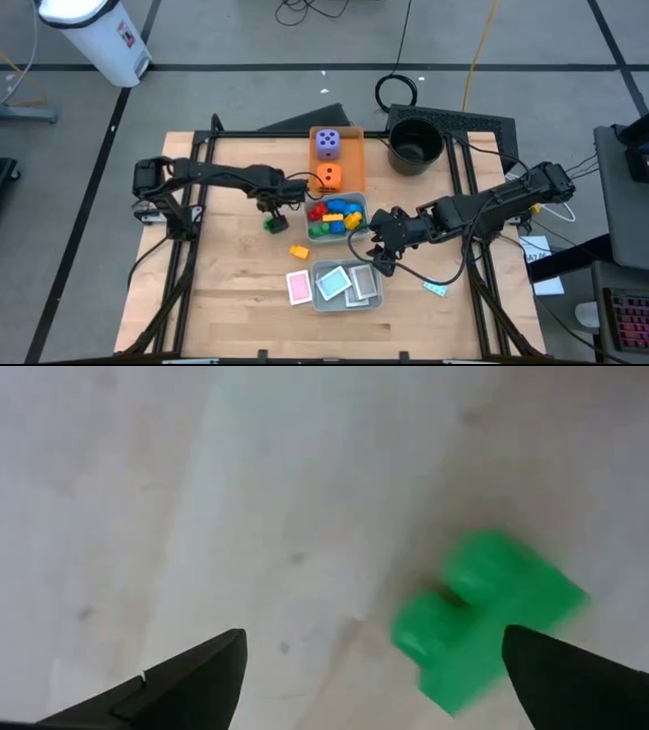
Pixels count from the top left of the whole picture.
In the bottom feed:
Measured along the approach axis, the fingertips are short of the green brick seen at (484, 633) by 0.8 in.
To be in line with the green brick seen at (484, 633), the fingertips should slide 1.7 in to the right.
